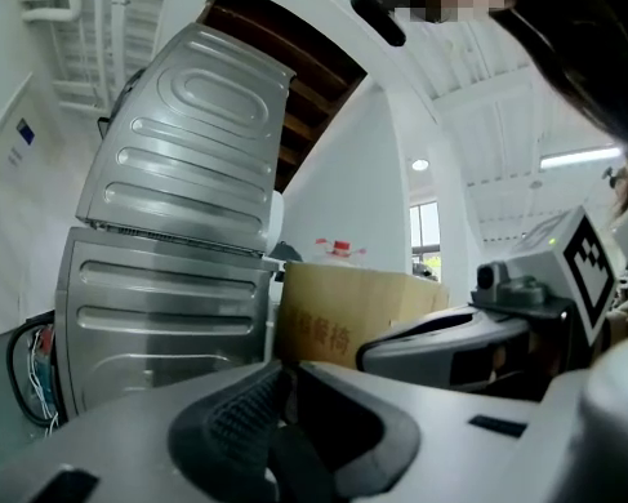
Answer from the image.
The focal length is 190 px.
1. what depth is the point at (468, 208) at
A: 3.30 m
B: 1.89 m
A
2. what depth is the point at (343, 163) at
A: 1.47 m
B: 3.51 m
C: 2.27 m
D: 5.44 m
A
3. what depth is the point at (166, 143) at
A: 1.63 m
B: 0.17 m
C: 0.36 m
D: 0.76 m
C
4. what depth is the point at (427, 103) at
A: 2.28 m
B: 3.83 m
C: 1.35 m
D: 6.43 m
C
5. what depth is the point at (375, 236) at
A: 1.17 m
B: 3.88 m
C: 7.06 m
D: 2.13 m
A
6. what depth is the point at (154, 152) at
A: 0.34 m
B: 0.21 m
A
